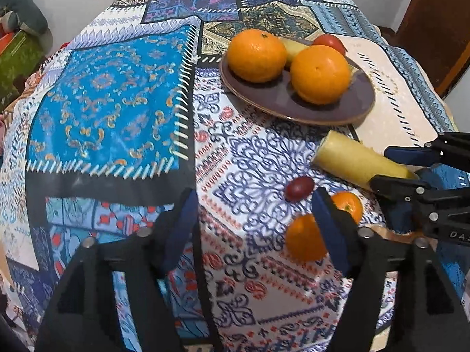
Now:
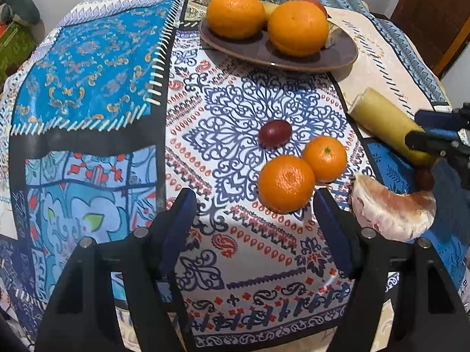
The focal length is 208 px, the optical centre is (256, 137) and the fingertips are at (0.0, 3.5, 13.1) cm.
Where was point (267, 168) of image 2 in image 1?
[292, 221]
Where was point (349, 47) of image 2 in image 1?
[368, 93]
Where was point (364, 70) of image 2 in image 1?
[379, 110]
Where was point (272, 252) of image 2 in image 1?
[296, 294]
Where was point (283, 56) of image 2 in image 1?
[304, 103]
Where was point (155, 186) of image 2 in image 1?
[191, 241]
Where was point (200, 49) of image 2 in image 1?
[222, 93]
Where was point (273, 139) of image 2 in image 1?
[298, 195]
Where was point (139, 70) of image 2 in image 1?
[161, 116]
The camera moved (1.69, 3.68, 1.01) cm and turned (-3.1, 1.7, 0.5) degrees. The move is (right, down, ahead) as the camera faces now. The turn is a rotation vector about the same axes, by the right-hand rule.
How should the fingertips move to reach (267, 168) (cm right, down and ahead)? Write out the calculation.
Match in image 1: (292, 221)
Lens distortion: too large to triangulate
Depth by eye ~ 13.0 cm
Right of the camera = (x - centre x) * depth / focal length = (267 - 256) * 13.0 / 208 = 0.7 cm
Down from the camera = (y - centre y) * depth / focal length = (168 - 137) * 13.0 / 208 = 1.9 cm
From the fingertips = (right, down, depth) - fingertips = (0.7, 1.9, 13.0) - (0.0, 3.5, 13.1) = (0.7, -1.6, -0.1) cm
If I closed now, would that point be between the fingertips? maybe
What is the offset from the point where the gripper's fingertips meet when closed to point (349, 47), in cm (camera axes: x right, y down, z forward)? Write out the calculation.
Match in image 1: (368, 93)
Lens distortion: too large to triangulate
Depth by eye ~ 22.2 cm
Right of the camera ~ 11.6 cm
Down from the camera ~ -11.2 cm
From the fingertips = (right, down, depth) - fingertips = (11.6, -11.2, 22.2) - (0.0, 3.5, 13.1) = (11.6, -14.7, 9.1) cm
If I closed now, would that point be between the fingertips? no
